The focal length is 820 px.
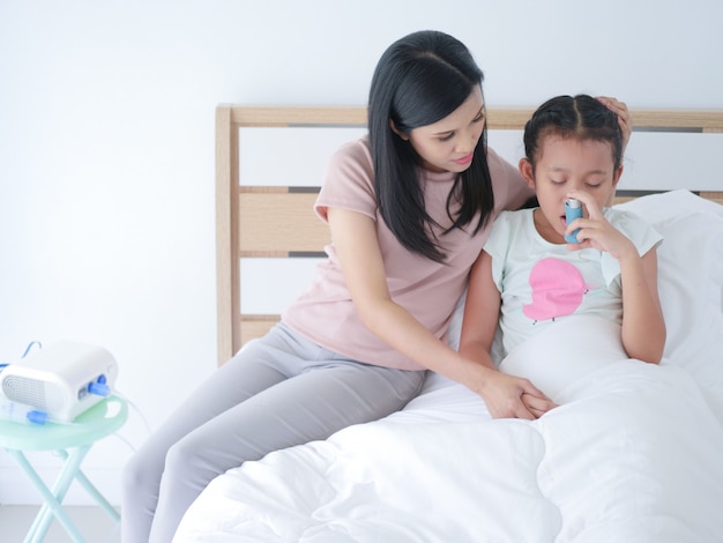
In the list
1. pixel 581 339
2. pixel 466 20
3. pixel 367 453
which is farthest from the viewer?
pixel 466 20

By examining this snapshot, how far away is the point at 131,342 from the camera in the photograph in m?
2.25

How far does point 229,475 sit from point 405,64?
0.72m

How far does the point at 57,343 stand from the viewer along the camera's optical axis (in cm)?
180

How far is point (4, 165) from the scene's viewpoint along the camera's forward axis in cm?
215

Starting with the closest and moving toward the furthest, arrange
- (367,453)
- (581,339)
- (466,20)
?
(367,453)
(581,339)
(466,20)

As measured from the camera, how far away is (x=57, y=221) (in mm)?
2176

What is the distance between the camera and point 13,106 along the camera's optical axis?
212 cm

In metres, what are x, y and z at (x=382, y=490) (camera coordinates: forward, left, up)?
(1.09, -0.03, -0.29)

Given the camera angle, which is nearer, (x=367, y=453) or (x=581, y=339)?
(x=367, y=453)

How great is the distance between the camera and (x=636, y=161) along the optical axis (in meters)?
2.05

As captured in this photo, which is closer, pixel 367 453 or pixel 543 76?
pixel 367 453

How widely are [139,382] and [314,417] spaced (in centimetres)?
105

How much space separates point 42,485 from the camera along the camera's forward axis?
1.73 m

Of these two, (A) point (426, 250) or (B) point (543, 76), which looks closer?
(A) point (426, 250)

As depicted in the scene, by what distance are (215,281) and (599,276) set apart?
42.1 inches

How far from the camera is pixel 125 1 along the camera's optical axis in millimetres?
2068

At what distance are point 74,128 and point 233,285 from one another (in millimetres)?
589

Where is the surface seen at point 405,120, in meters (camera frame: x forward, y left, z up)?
(1.41, -0.08, 0.26)

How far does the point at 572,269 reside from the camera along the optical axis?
1.51 m

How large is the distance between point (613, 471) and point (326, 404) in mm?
519

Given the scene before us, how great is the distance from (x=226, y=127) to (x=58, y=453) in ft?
2.78

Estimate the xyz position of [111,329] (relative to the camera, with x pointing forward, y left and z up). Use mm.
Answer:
(2240, 682, -159)
